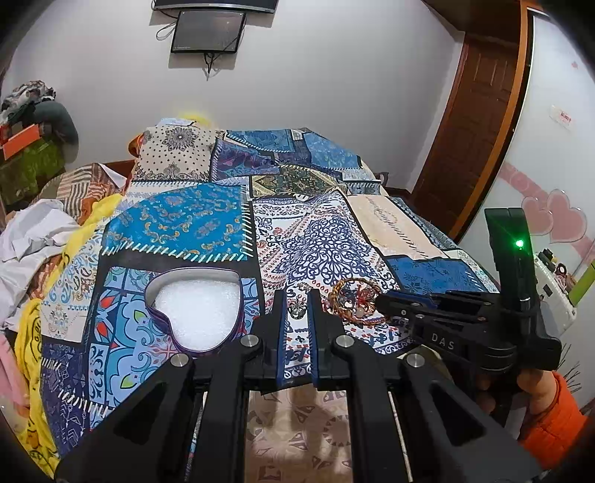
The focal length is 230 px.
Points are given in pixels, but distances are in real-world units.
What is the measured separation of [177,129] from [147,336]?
1.956 feet

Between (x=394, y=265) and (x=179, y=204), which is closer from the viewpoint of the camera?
(x=394, y=265)

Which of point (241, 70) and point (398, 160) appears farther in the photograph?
point (398, 160)

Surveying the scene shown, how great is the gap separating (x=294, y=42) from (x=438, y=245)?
1.459m

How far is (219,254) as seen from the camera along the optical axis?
28.4cm

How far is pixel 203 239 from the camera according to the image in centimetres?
29.8

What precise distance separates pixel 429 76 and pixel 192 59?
1.923 m

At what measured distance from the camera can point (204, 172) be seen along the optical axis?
550mm

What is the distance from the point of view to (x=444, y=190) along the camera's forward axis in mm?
1715

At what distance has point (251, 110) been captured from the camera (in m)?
1.301

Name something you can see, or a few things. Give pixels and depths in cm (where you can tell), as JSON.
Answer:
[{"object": "orange sleeve", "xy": [558, 427]}, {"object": "brown door", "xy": [479, 111]}, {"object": "heart-shaped purple tin", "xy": [193, 312], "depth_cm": 18.8}, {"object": "small ring", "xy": [296, 309]}, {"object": "dark wall-mounted screen", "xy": [208, 31]}, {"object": "patchwork bedspread", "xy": [208, 219], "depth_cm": 32.3}]

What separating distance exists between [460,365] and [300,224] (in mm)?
279

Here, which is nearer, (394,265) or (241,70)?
(394,265)

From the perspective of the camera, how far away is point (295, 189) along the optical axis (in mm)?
512

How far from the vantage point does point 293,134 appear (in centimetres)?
85.2

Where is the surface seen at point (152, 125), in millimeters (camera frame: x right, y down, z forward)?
(-931, -730, 1108)

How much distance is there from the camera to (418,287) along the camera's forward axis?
0.238m

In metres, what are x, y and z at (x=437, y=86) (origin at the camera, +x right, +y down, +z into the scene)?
(1.319, -1.448, 1.498)
